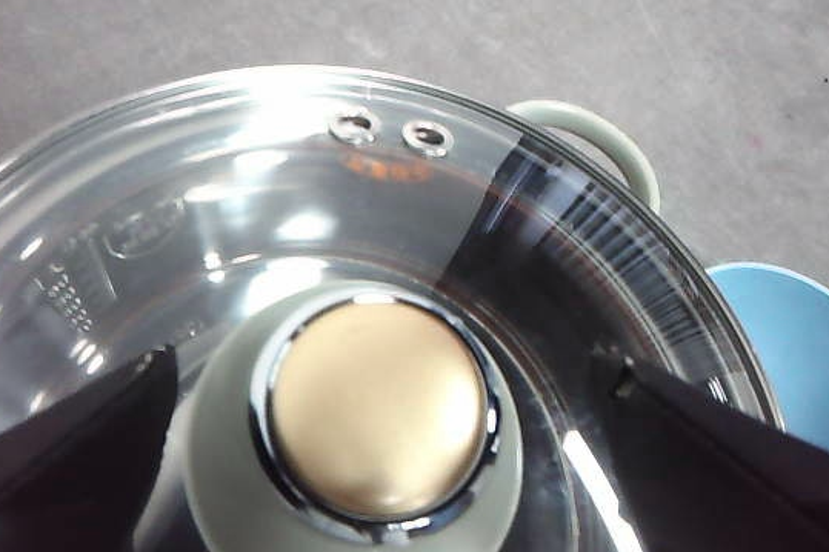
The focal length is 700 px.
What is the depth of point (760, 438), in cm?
9.1
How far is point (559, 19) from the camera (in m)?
0.461
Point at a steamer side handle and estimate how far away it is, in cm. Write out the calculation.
Position in the image: (603, 136)
Opposite edges: (536, 100), (657, 184)
Apparent size = √((657 - 536)² + (184 - 100)²) = 147 px
Real size ≈ 5.3 cm
Depth = focal length × real size / apparent size = 700 × 5.3 / 147 = 25.2 cm
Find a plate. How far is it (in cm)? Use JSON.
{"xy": [805, 329], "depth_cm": 32.5}
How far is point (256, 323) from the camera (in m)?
0.148
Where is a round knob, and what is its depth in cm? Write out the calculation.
Position in the image: (372, 414)
Opposite edges: (302, 332), (458, 488)
Apparent size = √((458 - 302)² + (488 - 332)²) = 221 px
Real size ≈ 4.0 cm
Depth = focal length × real size / apparent size = 700 × 4.0 / 221 = 12.7 cm
